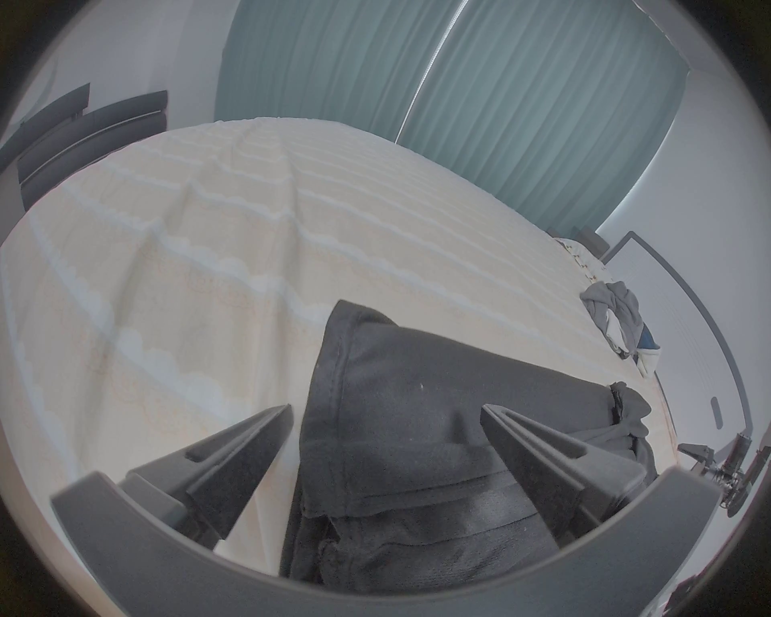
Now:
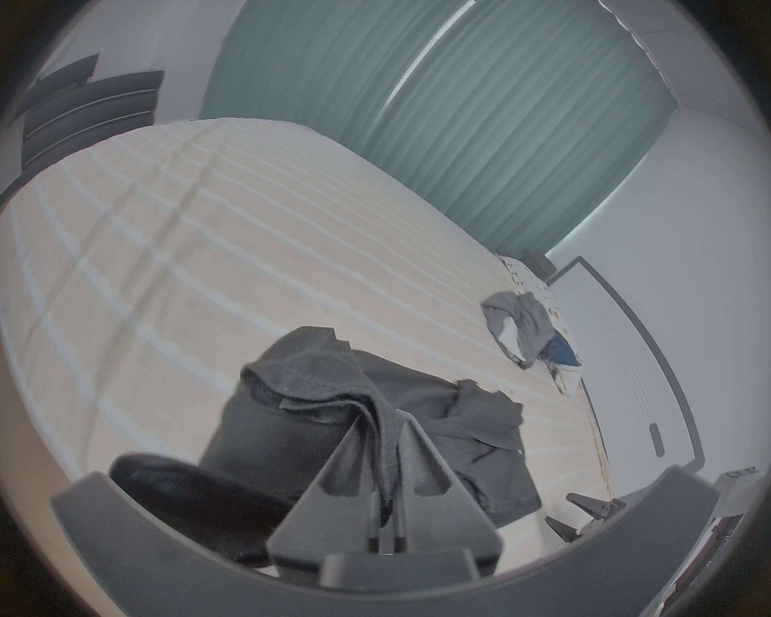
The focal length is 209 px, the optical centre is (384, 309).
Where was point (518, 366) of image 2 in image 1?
[619, 357]
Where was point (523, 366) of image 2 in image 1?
[623, 357]
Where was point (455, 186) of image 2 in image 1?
[500, 170]
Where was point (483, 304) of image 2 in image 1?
[582, 297]
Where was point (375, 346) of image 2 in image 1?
[567, 370]
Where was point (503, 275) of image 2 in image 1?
[569, 259]
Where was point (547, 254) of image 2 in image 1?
[597, 231]
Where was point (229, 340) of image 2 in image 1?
hidden
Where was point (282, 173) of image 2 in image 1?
[371, 170]
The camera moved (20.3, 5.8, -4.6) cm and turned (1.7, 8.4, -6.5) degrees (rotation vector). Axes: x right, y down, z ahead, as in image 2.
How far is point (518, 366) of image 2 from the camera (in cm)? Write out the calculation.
Match in image 1: (619, 357)
Lens distortion: too large to triangulate
Depth by eye ≈ 49.7 cm
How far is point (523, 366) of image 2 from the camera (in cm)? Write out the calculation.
Match in image 1: (623, 357)
Lens distortion: too large to triangulate
Depth by eye ≈ 49.4 cm
